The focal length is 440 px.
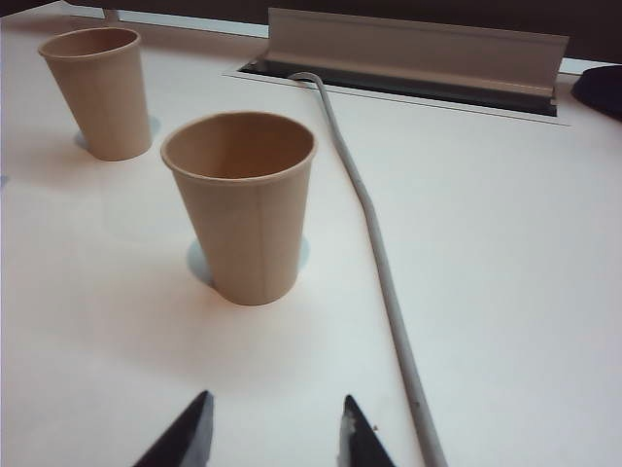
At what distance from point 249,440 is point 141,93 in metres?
0.301

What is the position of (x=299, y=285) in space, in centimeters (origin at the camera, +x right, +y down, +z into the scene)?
(-1.0, 3.3, 27.3)

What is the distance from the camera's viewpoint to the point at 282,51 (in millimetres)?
618

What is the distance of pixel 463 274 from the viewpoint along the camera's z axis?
0.280 meters

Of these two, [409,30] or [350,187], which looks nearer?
[350,187]

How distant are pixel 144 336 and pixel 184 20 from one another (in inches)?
25.99

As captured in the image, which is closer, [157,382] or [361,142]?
[157,382]

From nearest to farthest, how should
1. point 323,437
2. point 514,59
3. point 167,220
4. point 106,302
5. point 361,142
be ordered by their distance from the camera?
point 323,437 → point 106,302 → point 167,220 → point 361,142 → point 514,59

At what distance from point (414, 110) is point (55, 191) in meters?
0.348

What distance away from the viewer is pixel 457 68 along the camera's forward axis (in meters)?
0.547

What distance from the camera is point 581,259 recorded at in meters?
0.290

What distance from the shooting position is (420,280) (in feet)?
0.904

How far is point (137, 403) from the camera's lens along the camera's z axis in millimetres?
213

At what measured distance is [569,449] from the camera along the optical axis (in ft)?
0.638

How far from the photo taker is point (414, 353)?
0.768 ft

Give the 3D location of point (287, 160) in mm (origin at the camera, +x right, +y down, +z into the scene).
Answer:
(-17, -40, 248)

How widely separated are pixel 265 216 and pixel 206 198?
0.029 metres
